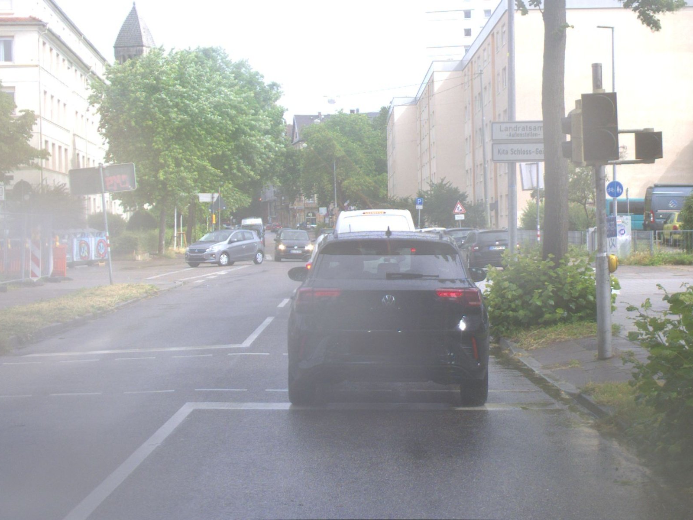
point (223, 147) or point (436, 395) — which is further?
point (223, 147)

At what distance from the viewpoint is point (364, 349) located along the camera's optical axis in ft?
39.2

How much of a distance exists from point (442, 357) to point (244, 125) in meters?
65.5

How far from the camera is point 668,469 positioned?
950cm

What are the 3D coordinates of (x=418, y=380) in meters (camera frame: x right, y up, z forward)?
(0.60, -1.00, 12.37)

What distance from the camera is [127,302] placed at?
31563 millimetres

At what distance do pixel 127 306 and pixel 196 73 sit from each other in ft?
157

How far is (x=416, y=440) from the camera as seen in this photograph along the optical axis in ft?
40.3

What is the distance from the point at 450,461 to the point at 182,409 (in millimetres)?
3648

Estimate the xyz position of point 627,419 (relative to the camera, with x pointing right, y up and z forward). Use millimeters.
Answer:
(2190, -1235, 11529)

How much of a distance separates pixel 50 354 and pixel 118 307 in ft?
32.4

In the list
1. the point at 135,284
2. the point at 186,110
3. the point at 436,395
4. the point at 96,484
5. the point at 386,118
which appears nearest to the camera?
the point at 96,484

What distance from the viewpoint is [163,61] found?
7570 centimetres

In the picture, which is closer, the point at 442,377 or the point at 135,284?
the point at 442,377

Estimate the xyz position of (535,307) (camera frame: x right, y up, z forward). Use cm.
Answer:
(259, -65, 2025)

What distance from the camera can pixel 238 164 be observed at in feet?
252

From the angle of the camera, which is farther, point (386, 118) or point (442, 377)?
point (386, 118)

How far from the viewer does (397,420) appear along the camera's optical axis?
12.3 meters

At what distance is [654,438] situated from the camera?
1008 centimetres

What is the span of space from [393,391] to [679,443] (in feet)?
10.9

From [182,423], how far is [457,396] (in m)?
2.29

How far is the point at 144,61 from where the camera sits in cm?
7685

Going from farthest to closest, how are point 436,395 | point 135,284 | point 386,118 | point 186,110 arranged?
point 186,110
point 135,284
point 386,118
point 436,395
